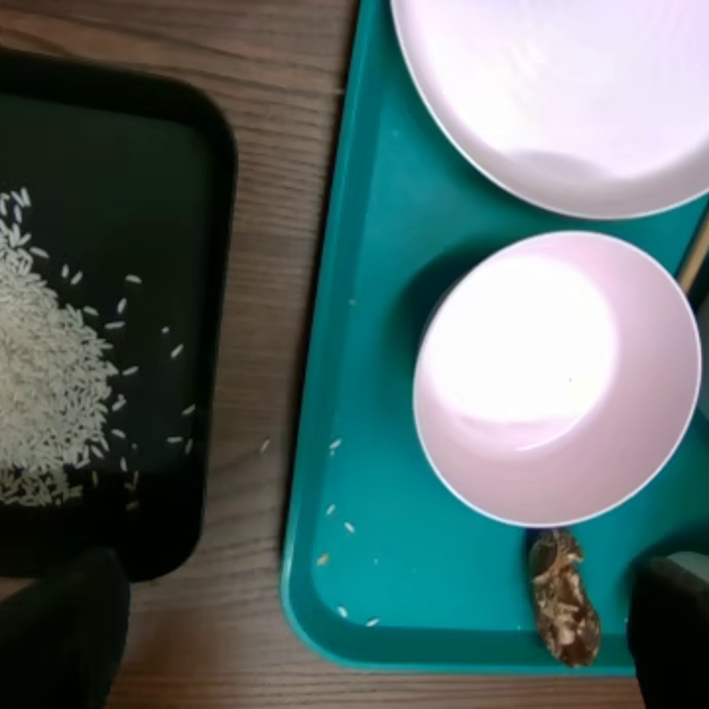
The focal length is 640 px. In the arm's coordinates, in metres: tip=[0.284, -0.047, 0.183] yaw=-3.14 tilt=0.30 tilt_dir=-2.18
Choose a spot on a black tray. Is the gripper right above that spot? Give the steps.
Black tray: at (111, 138)
Where the gripper would land: (303, 348)
Error right in the image: about -0.073 m
Error up in the image: about 0.083 m
Image right, in the arm's axes = (cos(yaw), sin(yaw)) = (cos(-3.14), sin(-3.14)) = (-1.000, -0.002)
Image up, in the arm's axes = (-sin(yaw), cos(yaw)) = (0.002, -1.000)
Move = error right * image right + error up * image up = -0.073 * (-1.000, -0.002) + 0.083 * (0.002, -1.000) = (0.073, -0.083) m
Goal = tip + move = (0.284, -0.047) + (0.073, -0.083) = (0.357, -0.130) m
Length of the move = sqrt(0.073^2 + (-0.083)^2) = 0.111 m
Lined up (within 0.02 m)? 0.111 >= 0.02, so no
